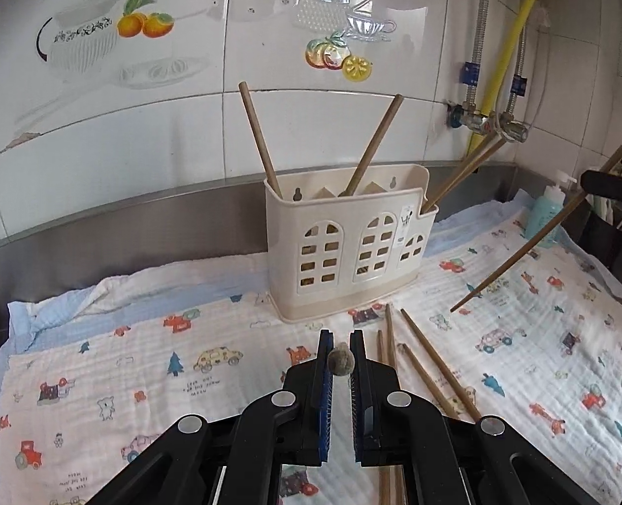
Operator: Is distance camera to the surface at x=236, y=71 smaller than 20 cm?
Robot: no
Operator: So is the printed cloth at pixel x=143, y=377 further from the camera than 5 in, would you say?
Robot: yes
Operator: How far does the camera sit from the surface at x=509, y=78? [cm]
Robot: It's about 41.9 cm away.
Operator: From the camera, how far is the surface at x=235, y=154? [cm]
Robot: 35.5 cm from the camera.
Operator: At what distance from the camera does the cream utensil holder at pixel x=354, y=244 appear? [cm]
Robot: The camera is 29.1 cm from the cream utensil holder at pixel x=354, y=244.
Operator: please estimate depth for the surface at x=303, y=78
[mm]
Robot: Its depth is about 334 mm.
